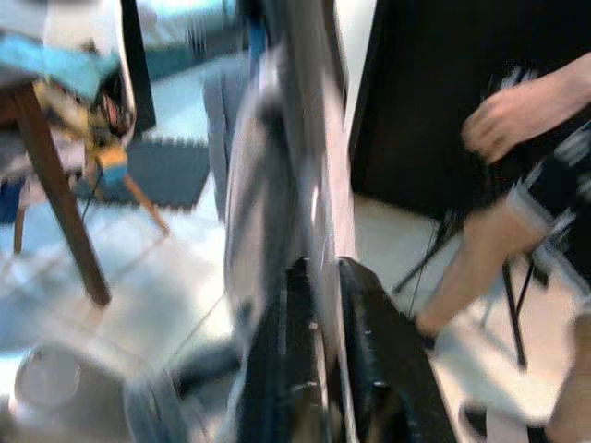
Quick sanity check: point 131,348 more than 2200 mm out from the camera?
no
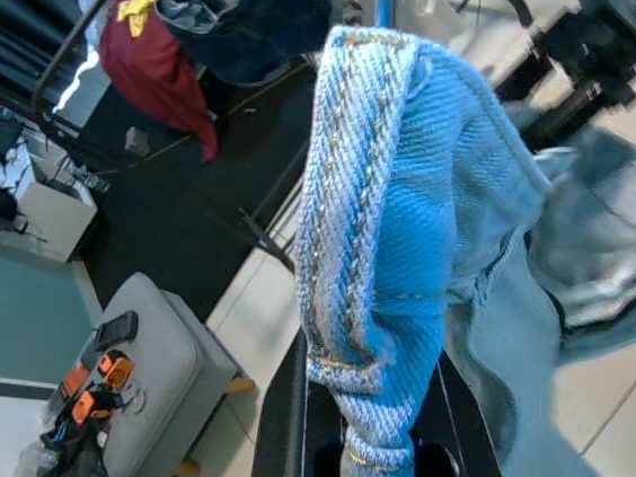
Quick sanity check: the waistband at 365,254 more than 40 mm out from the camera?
yes
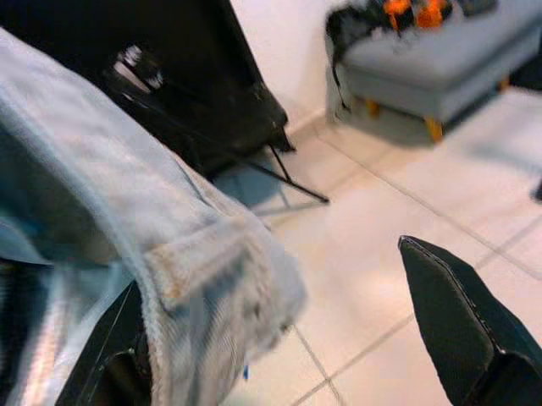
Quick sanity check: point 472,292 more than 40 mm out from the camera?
yes
